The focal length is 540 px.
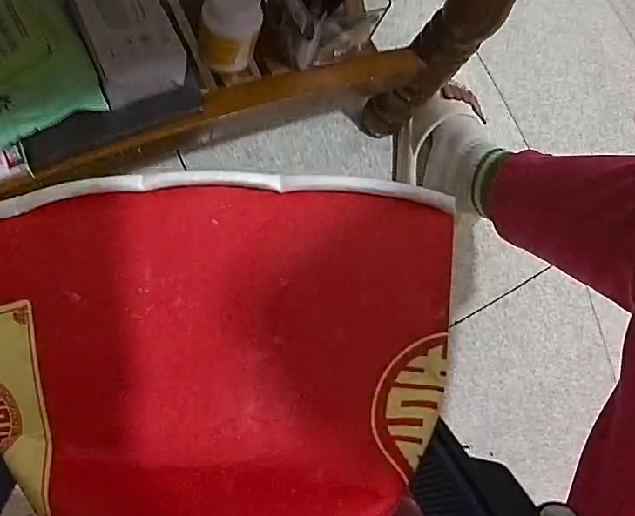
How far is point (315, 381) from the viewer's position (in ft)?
0.308

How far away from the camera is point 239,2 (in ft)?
1.234

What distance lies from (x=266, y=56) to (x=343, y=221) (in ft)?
1.333

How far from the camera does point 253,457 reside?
8.8 centimetres

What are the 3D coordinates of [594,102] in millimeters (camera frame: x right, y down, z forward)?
(512, -274, 846)

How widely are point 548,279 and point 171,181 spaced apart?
73.6 centimetres

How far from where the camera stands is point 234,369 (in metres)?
0.092

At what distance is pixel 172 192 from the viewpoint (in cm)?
9.6

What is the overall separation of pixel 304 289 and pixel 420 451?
38 mm

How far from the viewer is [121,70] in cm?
35.6

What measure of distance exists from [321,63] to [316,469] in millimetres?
445

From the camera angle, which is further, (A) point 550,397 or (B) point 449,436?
(A) point 550,397

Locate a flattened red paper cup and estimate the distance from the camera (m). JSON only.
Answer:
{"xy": [215, 376], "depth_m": 0.091}

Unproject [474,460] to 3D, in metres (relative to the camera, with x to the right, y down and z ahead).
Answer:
(0.031, 0.037, 0.092)

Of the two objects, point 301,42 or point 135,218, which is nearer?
point 135,218

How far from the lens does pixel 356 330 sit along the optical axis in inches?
3.85

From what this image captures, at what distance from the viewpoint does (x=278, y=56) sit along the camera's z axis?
18.37 inches

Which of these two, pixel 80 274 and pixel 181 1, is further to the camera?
pixel 181 1
